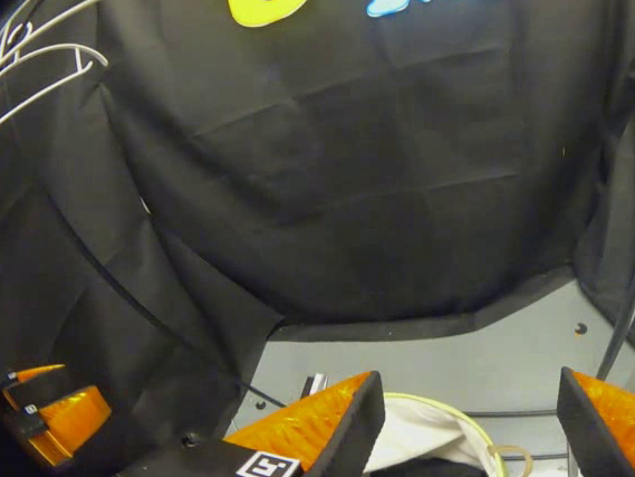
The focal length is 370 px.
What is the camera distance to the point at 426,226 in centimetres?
108.8

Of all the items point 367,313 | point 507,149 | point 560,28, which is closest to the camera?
point 560,28

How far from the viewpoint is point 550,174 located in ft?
2.830

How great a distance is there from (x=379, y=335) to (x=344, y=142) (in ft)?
2.561

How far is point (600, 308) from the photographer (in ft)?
2.816

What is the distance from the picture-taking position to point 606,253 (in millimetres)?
835

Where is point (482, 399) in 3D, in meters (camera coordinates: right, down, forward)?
(0.435, 0.549, 0.878)

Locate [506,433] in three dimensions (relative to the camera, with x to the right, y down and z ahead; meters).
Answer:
(0.449, 0.629, 0.756)

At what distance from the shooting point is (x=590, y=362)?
2.523 feet

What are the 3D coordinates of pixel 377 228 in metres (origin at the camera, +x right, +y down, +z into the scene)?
(0.193, -0.036, 1.142)

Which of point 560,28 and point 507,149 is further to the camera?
point 507,149

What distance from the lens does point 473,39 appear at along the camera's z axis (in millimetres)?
710

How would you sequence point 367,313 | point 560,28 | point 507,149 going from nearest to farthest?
point 560,28, point 507,149, point 367,313

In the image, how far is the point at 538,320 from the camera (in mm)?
994

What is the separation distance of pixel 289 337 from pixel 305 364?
0.614 feet

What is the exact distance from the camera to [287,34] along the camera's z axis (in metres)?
0.850

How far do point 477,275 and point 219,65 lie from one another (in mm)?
1163

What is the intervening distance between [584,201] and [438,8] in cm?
82.7

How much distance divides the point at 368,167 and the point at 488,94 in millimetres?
409

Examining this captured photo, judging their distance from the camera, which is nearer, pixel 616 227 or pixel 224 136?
pixel 616 227

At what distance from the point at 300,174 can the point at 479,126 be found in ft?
1.808

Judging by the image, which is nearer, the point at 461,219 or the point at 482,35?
the point at 482,35

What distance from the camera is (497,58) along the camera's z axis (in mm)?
717
